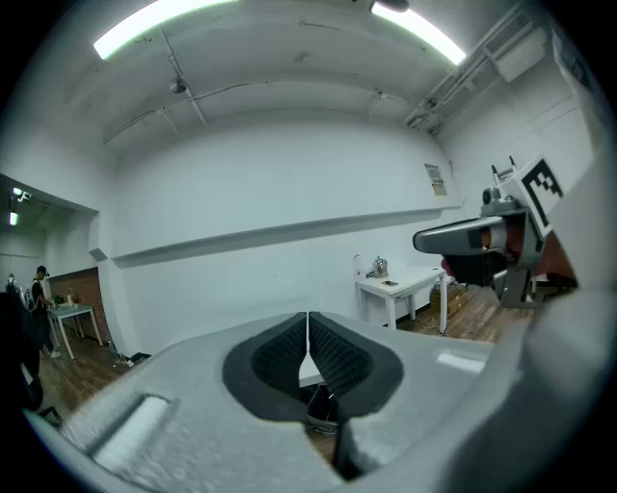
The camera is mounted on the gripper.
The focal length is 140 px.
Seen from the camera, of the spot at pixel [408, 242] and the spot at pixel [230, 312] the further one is the spot at pixel [408, 242].
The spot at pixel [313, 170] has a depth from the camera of 1.51 meters.
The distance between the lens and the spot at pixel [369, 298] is 1.58 meters.
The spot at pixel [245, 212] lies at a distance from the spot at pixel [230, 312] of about 1.08 meters.
